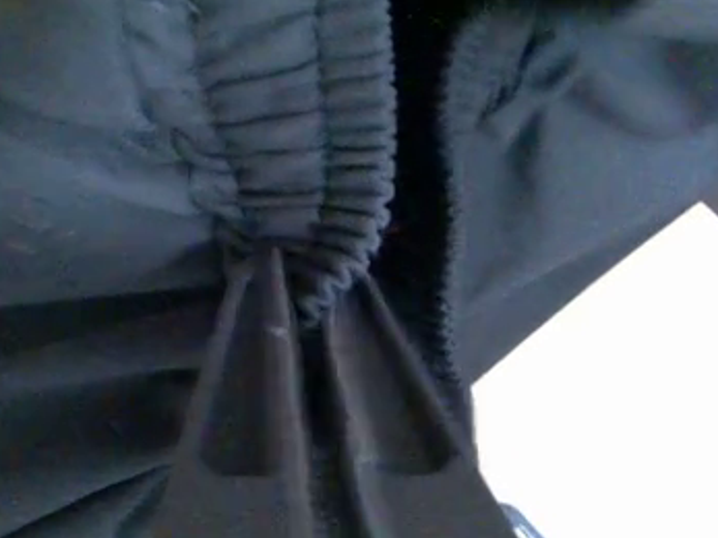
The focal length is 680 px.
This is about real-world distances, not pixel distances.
how far is it the spot at (x=609, y=352) to the spot at (x=627, y=479)
Roughly is fine.
Answer:
0.2 m
how far is it the spot at (x=685, y=276) to the spot at (x=584, y=516)
Roughly is fine.
Answer:
0.5 m
how far is it the spot at (x=698, y=286) to the spot at (x=663, y=439)
Roughly is fine.
Answer:
0.3 m
I'd like the distance from the camera to the spot at (x=685, y=276). Roughly is fine.
Answer:
1.5 m
Could you estimate how far the spot at (x=584, y=516) is from the camera? Roughly is fine.
Answer:
1.2 m
Quick one: depth of the spot at (x=549, y=412)? Roughly is fine.
Answer:
1.3 m
Distance of the spot at (x=627, y=479) from the lens? Roughly is fine.
Answer:
1.3 m
How far is the spot at (x=609, y=352) from me, looking through this camera? Roughly is fine.
Answer:
1.4 m
